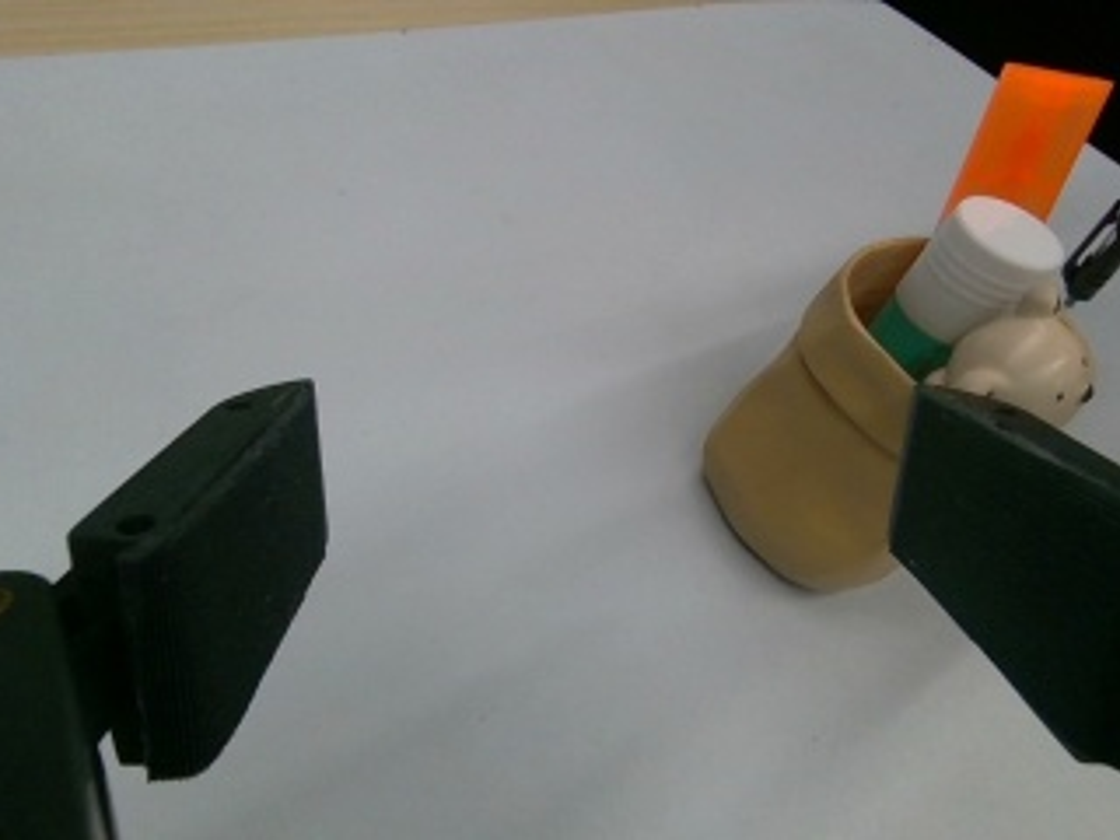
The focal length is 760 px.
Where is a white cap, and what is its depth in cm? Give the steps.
Location: (995, 253)
Endpoints: (946, 221), (1003, 309)
Apparent size = sqrt((1003 - 946)^2 + (309 - 221)^2) = 105 px
Actual size ≈ 2.4 cm
Distance from the camera = focal length * actual size / apparent size = 760 * 2.4 / 105 = 17.4 cm
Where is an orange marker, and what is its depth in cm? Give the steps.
Location: (1048, 103)
Endpoints: (980, 129), (1071, 167)
Apparent size = sqrt((1071 - 980)^2 + (167 - 129)^2) = 99 px
Actual size ≈ 2.5 cm
Distance from the camera = focal length * actual size / apparent size = 760 * 2.5 / 99 = 19.2 cm
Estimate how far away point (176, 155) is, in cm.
28.1
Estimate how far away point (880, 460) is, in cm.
18.7
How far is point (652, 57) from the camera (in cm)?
41.7
